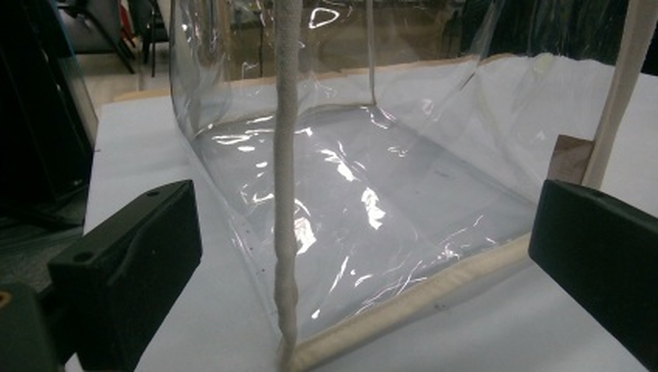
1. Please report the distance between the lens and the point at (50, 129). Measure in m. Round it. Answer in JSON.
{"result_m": 0.97}
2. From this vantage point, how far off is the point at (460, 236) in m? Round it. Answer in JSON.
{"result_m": 0.21}
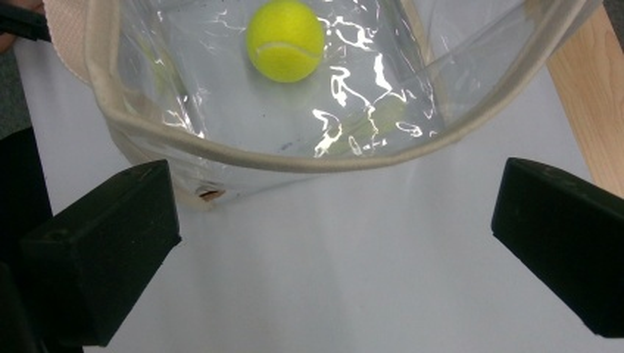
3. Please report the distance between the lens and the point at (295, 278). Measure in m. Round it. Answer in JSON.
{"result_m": 0.29}
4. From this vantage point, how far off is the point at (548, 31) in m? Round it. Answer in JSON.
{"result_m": 0.11}
